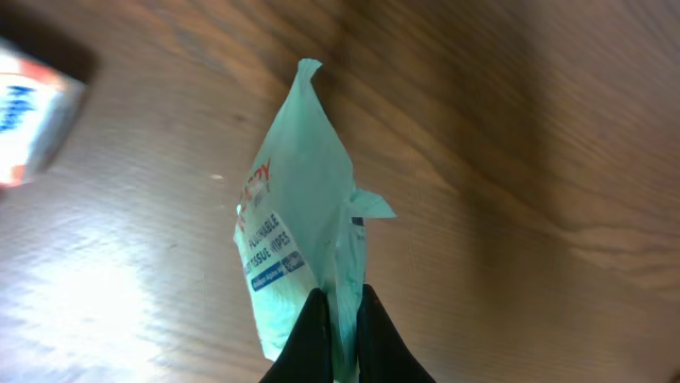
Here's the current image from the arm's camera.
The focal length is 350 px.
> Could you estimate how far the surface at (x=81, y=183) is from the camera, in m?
0.176 meters, roughly.
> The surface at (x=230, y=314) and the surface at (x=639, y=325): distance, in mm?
Looks like 434 millimeters.
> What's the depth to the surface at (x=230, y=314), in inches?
Somewhere near 8.5 inches.
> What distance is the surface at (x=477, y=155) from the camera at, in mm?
Looks like 255 millimeters.
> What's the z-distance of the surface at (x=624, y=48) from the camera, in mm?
Maybe 282 millimeters.
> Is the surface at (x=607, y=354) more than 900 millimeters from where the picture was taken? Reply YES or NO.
NO
